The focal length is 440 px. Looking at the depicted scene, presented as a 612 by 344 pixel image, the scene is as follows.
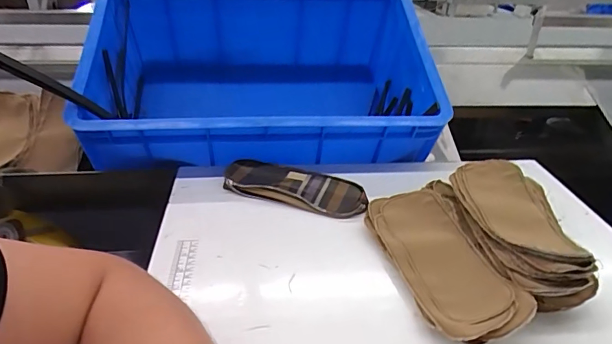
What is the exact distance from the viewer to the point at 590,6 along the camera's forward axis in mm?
1503

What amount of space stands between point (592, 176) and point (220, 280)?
1.64 m

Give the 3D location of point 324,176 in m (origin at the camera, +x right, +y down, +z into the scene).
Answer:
(0.024, 0.007, 0.574)

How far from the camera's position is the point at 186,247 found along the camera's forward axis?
1.550ft

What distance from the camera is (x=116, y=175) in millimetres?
615

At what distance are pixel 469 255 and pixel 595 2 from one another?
1.48m

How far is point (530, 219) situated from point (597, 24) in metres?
0.83

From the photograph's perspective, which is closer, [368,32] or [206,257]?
[206,257]

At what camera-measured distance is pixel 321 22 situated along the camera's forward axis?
34.36 inches

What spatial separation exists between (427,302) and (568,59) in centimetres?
86.9

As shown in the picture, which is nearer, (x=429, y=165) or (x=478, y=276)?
(x=478, y=276)

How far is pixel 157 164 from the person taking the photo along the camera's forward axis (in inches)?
24.98

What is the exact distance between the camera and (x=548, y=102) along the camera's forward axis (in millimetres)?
946

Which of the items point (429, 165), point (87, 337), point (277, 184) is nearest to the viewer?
point (87, 337)

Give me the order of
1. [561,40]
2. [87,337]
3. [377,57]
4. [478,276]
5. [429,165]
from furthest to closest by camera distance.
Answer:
[561,40] → [377,57] → [429,165] → [478,276] → [87,337]

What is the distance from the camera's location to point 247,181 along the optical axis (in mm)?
567

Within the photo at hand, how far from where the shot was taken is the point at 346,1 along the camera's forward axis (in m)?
0.82

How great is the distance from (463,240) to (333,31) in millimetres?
576

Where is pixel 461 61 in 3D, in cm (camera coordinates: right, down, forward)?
(35.4, -25.3, 102.0)

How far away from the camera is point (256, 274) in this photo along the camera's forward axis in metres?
0.44

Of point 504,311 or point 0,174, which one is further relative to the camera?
point 0,174

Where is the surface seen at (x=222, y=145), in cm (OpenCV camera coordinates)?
(-11.8, -3.8, 61.5)

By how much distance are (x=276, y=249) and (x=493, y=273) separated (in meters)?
0.22
